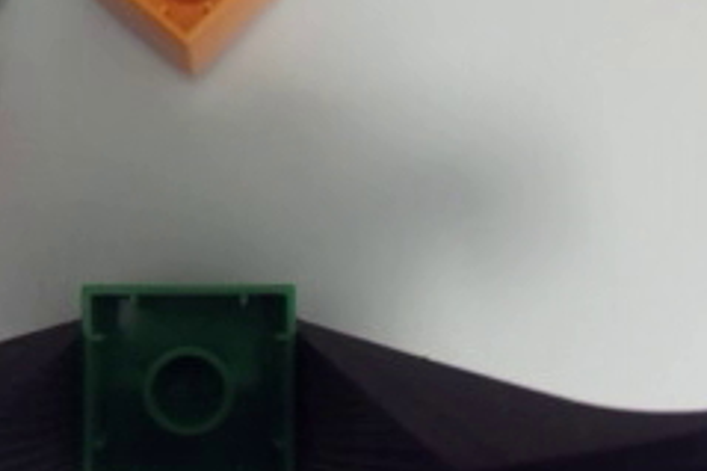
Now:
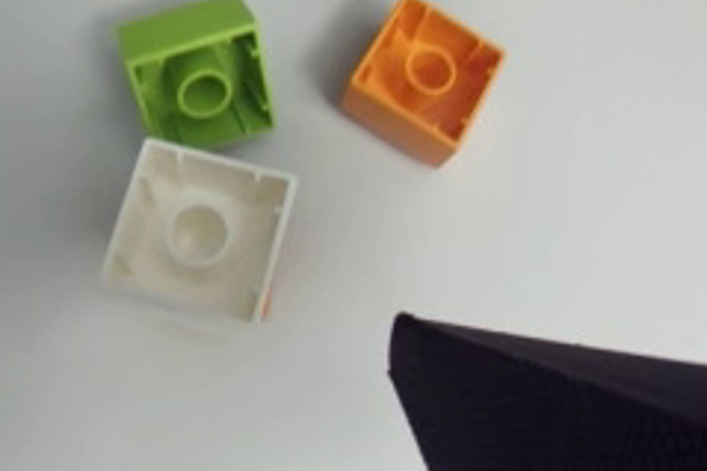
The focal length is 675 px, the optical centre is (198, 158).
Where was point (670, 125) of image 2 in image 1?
[592, 92]
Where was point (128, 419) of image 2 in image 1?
out of view
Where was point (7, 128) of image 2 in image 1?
out of view
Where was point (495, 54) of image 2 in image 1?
out of view
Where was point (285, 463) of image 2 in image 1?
out of view
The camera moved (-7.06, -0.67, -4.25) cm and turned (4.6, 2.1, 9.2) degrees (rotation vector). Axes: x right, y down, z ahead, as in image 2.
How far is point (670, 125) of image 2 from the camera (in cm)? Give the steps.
Same point in image 1: (592, 92)
Lens distortion: too large to triangulate
Depth ≈ 17.4 cm
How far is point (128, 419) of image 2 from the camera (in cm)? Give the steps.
Same point in image 1: out of view, so can't triangulate
Depth ≈ 16.1 cm
